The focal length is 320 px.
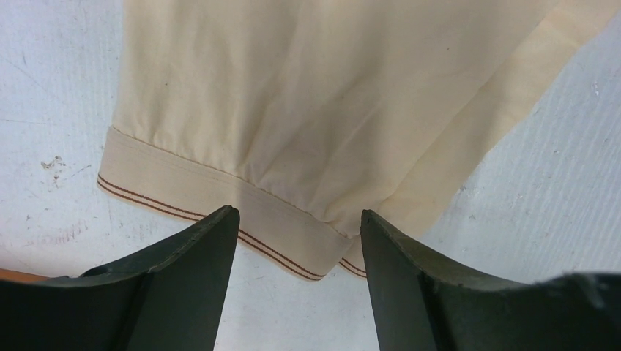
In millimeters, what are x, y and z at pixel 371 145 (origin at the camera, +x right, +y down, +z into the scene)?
(32, -17, 160)

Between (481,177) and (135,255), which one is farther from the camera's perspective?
(481,177)

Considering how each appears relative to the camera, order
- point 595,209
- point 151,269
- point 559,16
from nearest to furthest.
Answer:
1. point 151,269
2. point 559,16
3. point 595,209

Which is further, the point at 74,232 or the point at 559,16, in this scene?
the point at 74,232

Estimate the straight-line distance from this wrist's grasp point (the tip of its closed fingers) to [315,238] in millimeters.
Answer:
37

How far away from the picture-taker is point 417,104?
5.92 inches

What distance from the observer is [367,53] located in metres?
0.145

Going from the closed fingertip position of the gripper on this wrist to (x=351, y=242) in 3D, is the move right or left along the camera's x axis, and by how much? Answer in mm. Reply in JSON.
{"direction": "right", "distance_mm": 29}

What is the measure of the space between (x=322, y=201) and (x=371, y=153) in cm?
3.7

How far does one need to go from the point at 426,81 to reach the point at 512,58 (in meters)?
0.038

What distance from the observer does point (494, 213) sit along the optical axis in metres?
0.165

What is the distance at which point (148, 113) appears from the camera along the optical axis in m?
0.169

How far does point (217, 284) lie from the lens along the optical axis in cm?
11.9

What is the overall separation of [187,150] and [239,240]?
60 millimetres

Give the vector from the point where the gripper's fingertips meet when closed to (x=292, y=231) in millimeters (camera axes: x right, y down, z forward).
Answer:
(-4, 13, 32)

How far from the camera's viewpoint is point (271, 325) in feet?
0.685

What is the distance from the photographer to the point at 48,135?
18.1 cm

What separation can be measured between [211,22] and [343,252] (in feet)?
0.455

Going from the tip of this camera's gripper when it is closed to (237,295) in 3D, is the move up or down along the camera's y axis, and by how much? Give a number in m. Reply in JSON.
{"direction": "down", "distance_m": 0.058}

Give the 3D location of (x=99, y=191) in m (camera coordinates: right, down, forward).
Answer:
(-0.126, 0.008, 0.190)

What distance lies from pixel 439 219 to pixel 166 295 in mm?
140

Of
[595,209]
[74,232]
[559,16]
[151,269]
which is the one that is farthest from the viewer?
[74,232]

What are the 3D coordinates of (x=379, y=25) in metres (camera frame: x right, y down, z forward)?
(0.032, -0.069, 0.141)

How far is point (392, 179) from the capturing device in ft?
0.539

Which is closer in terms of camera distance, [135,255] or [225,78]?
[135,255]

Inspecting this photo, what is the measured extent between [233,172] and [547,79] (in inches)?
6.24

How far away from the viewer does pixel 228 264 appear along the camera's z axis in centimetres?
13.3
